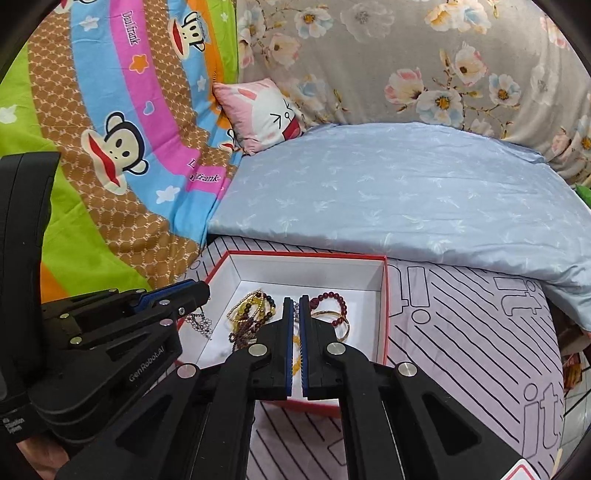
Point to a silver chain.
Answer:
[201,325]

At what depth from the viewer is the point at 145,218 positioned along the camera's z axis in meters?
0.42

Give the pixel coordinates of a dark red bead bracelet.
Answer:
(332, 295)

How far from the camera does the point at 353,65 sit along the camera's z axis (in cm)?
71.1

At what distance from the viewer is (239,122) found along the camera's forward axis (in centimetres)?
78.2

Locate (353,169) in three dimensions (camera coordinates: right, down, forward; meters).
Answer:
(0.148, -0.207, 0.560)

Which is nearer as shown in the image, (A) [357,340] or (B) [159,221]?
(A) [357,340]

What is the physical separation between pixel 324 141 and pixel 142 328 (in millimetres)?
876

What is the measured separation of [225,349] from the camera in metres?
0.27

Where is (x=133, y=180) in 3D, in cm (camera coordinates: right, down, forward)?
(-37.6, -15.9, 41.4)

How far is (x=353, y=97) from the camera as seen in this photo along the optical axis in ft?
2.74

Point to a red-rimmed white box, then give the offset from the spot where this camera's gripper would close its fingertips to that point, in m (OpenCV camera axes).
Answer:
(305, 257), offset (0.011, -0.025, 0.171)

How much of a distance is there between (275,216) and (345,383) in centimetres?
39.6

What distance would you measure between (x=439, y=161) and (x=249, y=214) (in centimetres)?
56.8

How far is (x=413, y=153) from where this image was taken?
622 mm

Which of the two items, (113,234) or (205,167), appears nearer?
(113,234)

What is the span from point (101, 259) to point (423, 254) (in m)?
0.55

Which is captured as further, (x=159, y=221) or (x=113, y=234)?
(x=159, y=221)

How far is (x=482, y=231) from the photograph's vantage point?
302 millimetres

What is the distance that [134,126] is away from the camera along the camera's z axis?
1.339ft
